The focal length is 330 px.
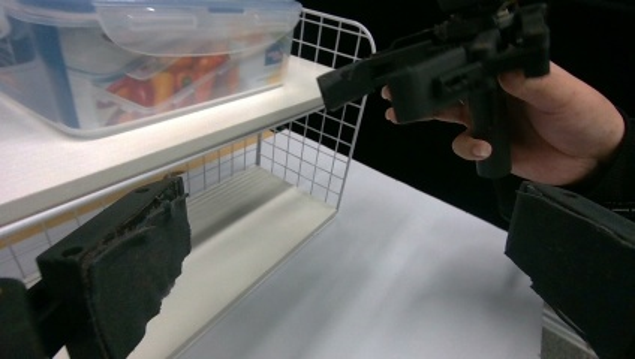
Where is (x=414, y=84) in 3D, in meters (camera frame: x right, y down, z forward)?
(0.044, -0.043, 0.147)

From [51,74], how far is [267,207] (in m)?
0.305

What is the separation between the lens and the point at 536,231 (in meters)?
0.077

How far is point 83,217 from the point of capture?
1.235 ft

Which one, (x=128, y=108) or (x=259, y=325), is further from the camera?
(x=259, y=325)

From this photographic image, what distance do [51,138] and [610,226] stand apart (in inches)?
8.61

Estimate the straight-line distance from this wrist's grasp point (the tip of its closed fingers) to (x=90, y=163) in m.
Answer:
0.123

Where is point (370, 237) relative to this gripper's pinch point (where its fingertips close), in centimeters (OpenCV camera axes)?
(6.2, 7.0, 32.9)

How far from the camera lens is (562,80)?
0.627 feet

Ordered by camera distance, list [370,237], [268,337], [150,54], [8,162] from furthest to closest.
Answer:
[370,237], [268,337], [150,54], [8,162]

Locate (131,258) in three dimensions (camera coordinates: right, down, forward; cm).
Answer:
(-3.7, 1.5, 6.3)

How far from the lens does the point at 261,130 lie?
240mm

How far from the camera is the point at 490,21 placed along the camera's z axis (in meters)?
0.181

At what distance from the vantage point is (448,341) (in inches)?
12.95

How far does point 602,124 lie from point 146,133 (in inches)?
10.99

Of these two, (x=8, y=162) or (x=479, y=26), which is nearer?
(x=8, y=162)

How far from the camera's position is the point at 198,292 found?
314 mm

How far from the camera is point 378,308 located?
34.9cm

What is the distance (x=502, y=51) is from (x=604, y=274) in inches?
5.57

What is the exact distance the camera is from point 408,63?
0.218 m

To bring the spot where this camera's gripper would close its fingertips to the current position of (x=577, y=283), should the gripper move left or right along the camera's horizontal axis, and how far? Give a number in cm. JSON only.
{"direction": "right", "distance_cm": 4.5}

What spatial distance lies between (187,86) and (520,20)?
0.644 ft

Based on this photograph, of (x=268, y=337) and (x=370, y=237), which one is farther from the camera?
(x=370, y=237)

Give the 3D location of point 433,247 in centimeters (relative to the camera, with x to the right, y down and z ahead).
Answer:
(15.9, 9.3, 44.7)

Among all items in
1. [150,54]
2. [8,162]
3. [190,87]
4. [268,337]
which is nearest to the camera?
[8,162]

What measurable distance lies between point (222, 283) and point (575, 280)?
311 mm

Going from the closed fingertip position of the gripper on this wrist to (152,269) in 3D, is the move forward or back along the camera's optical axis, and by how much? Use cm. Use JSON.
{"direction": "back", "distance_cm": 4.3}
